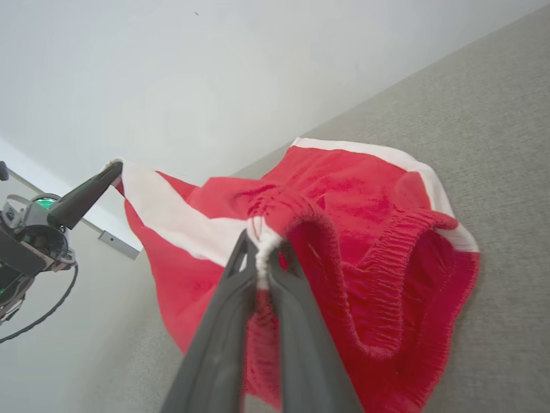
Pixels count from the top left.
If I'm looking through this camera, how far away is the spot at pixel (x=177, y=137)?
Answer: The camera is 79.3 centimetres from the spot at pixel (x=177, y=137).
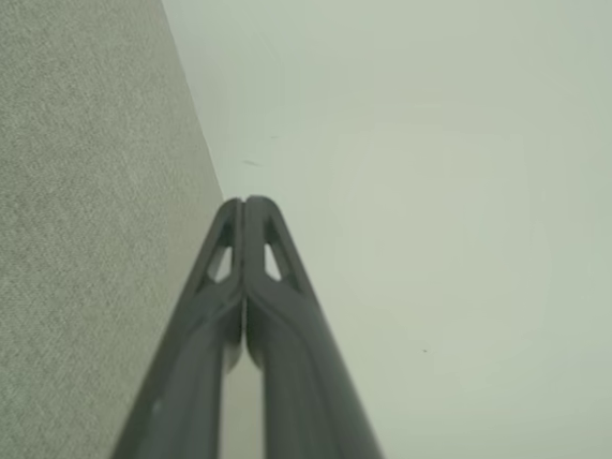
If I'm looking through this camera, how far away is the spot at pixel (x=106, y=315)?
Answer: The camera is 27.0 centimetres from the spot at pixel (x=106, y=315).
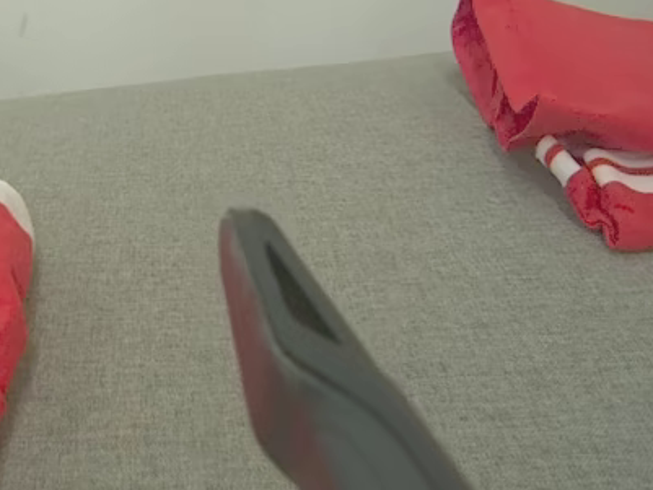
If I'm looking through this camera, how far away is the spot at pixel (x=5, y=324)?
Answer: The camera is 22.8 centimetres from the spot at pixel (x=5, y=324).
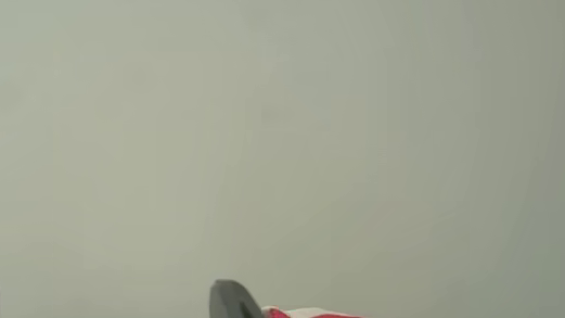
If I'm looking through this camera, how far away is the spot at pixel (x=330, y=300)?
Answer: The camera is 67.5 centimetres from the spot at pixel (x=330, y=300).
